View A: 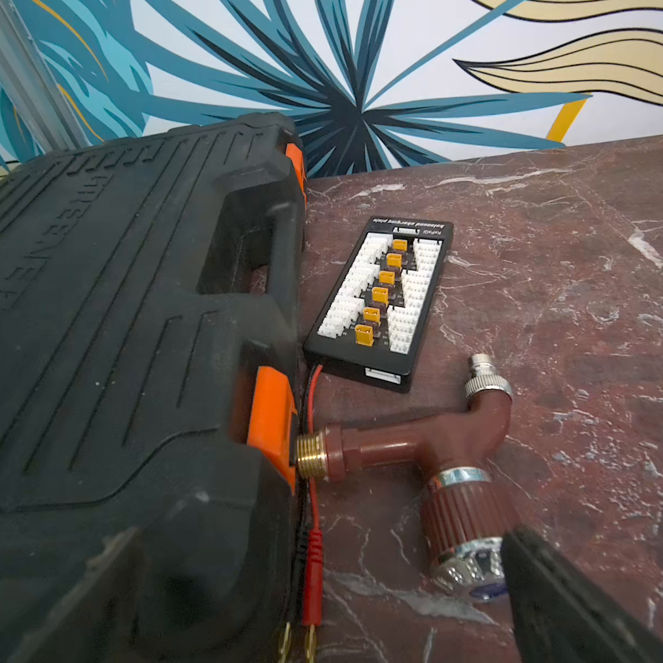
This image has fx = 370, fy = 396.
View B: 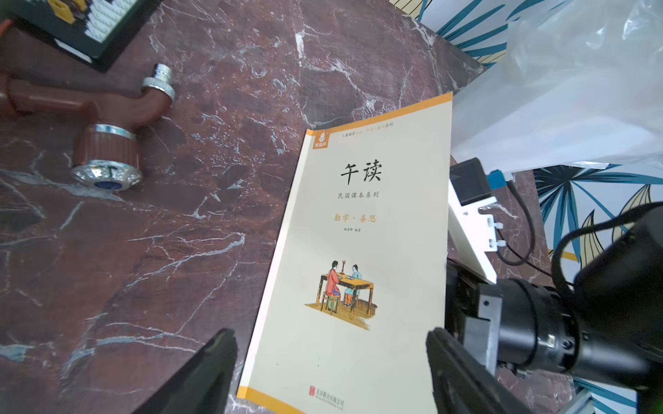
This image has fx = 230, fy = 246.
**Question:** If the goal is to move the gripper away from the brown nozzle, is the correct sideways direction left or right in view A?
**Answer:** left

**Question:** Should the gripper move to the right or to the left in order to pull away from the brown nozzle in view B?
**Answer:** right

